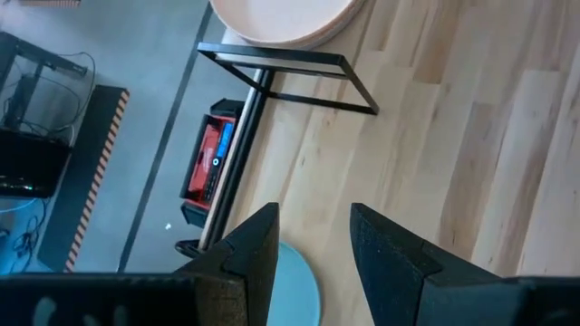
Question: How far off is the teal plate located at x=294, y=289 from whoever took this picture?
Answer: 0.44 m

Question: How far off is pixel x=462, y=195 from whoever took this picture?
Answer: 0.37 m

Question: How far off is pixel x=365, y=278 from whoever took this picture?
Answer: 0.09 m

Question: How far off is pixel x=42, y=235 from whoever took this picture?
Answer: 2.38 m

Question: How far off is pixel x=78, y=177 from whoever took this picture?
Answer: 2.31 m

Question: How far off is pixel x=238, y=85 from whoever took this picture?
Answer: 1.74 m

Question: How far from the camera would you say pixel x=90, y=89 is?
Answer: 2.49 m

